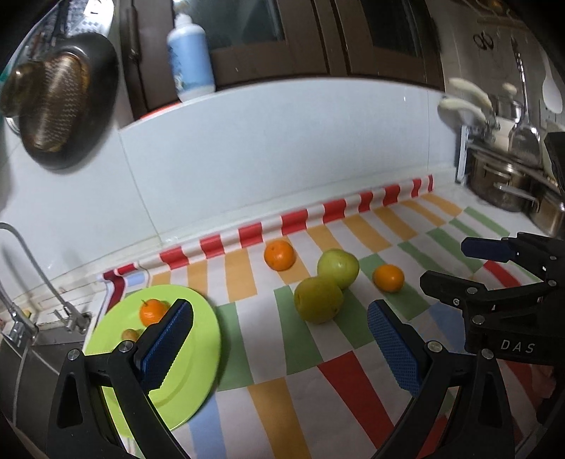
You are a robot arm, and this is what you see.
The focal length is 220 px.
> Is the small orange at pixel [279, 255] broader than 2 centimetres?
Yes
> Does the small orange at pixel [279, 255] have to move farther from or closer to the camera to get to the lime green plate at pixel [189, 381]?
Closer
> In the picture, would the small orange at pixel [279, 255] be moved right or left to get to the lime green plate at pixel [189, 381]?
Left
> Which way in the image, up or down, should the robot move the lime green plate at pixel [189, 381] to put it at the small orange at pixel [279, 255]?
Up
